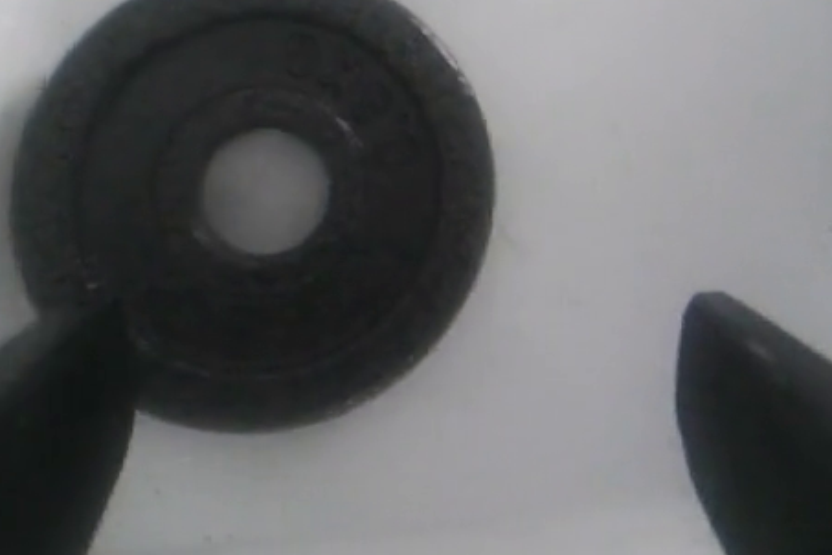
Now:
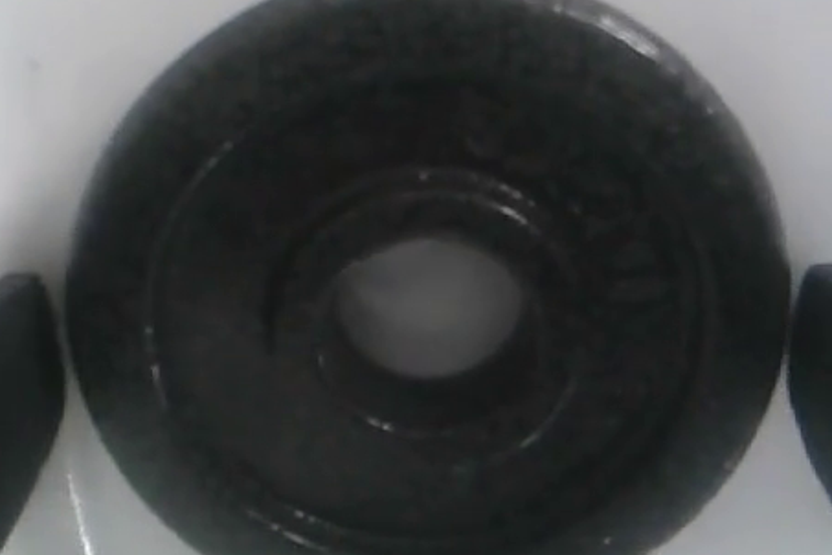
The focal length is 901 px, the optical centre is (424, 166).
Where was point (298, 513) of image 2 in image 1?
[182, 326]
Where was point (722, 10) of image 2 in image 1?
[454, 14]
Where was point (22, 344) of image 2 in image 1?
on the gripper
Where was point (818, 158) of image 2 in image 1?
[521, 104]
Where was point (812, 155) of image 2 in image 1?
[518, 102]
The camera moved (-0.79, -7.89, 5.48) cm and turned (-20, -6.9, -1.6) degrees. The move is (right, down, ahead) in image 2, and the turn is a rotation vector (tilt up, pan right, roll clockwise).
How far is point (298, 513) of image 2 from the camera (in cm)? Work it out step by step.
In image 1: (182, 326)
Lens distortion: small
Without the rotation = (182, 326) rotated by (20, 6.9, 1.6) degrees = (296, 3)
Shift in y = 3 − 513 = -510 px
Pixels from centre = 3 − 166 = -163 px
Depth = (focal length × move down − pixels from centre × move ahead) / shift = (901 × (-7.89) − (-163) × 5.48) / (-510) = (-7108.89 − (-893.24)) / (-510) = -6215.65 / (-510) = 12.2 cm
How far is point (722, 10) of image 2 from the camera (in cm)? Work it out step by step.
In image 1: (454, 14)
Lens distortion: small
Without the rotation = (454, 14) rotated by (20, 6.9, 1.6) degrees = (586, -347)
Shift in y = -347 − 10 = -357 px
Pixels from centre = -347 − 166 = -513 px
Depth = (focal length × move down − pixels from centre × move ahead) / shift = (901 × (-7.89) − (-513) × 5.48) / (-357) = (-7108.89 − (-2811.24)) / (-357) = -4297.65 / (-357) = 12.0 cm
